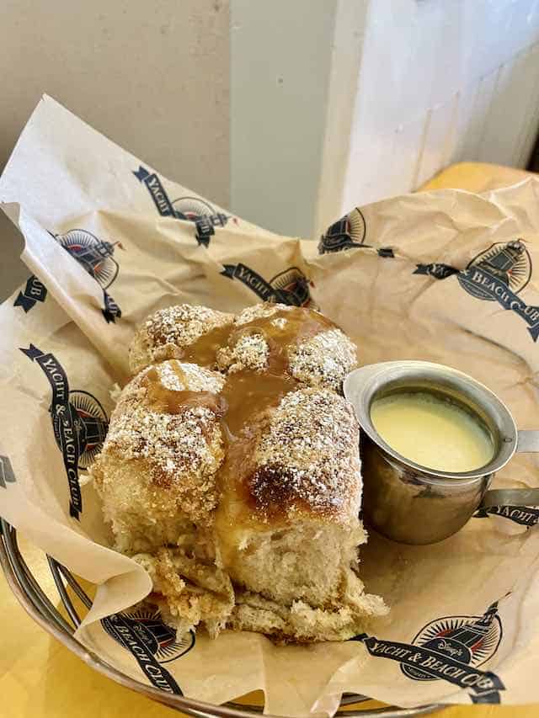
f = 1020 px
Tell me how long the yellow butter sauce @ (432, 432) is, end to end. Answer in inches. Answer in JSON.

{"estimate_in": 1.9}

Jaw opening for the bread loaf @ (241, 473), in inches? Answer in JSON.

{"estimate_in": 4.5}

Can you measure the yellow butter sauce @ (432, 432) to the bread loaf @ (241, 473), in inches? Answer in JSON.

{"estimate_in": 3.4}

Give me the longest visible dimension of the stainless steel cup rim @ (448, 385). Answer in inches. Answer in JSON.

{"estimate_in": 2.7}

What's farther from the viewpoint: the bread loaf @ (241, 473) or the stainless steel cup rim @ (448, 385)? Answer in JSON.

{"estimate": "stainless steel cup rim"}

